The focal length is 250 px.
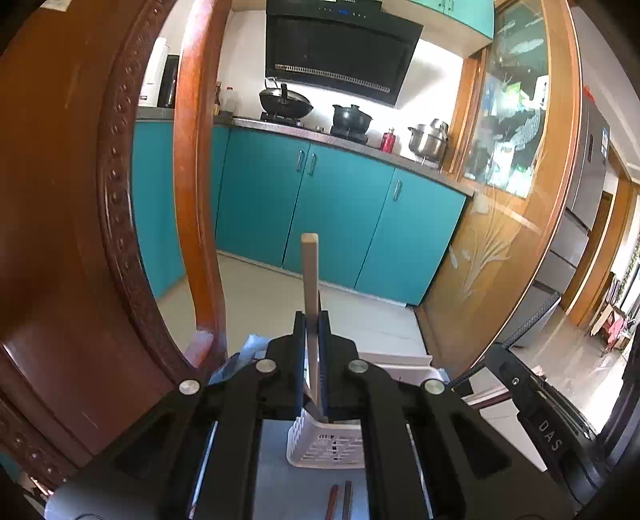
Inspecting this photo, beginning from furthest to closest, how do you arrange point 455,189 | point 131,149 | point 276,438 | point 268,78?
point 268,78 > point 455,189 > point 276,438 > point 131,149

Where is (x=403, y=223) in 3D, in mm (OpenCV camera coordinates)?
(473, -174, 1172)

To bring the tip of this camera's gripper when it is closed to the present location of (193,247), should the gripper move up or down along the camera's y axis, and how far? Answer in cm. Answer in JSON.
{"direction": "up", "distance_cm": 4.5}

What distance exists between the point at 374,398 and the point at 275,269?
4.420 ft

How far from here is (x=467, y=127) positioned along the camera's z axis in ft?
3.846

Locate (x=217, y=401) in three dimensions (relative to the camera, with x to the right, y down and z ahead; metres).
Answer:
(-0.030, 0.047, 0.066)

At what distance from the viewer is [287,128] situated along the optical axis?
1.043 metres

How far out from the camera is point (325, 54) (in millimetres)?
1111

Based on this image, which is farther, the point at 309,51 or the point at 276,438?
the point at 309,51

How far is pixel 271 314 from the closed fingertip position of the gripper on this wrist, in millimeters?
1000

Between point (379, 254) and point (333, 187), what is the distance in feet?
1.384

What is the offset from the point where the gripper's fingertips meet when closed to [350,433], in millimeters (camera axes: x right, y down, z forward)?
(33, 107, 29)

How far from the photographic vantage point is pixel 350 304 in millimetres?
1306

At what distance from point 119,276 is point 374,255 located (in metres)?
1.238

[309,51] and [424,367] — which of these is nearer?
[424,367]

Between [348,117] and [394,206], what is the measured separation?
0.558 metres

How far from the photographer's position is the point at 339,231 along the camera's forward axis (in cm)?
123.9

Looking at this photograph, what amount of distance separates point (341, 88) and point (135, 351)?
167.0 centimetres

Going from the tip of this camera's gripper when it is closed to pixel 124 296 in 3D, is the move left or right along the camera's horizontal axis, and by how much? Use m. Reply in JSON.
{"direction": "left", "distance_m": 0.121}

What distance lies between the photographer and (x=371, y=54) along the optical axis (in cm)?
104.4

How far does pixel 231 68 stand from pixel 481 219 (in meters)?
1.855

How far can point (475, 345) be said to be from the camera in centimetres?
74.3

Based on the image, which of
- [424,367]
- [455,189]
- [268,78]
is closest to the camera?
[424,367]

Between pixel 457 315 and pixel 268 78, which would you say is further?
pixel 268 78

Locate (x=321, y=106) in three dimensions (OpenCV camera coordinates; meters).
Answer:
(0.072, -0.989, 1.382)

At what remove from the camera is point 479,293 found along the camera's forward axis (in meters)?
0.835

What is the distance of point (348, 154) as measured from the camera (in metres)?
1.068
